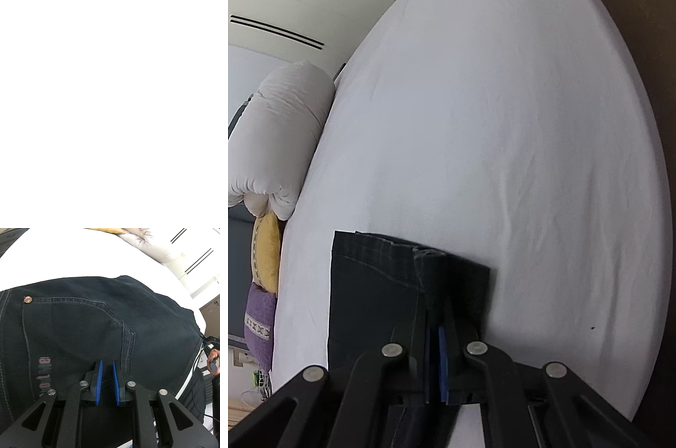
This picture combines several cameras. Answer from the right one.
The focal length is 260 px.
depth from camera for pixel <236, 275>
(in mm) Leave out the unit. 1372
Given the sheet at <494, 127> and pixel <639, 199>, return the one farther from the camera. sheet at <494, 127>
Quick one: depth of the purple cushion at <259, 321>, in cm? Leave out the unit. 91.3
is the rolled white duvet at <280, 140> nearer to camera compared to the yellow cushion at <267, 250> yes
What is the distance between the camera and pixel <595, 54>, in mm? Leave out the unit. 120
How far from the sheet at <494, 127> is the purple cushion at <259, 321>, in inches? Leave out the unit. 51.7
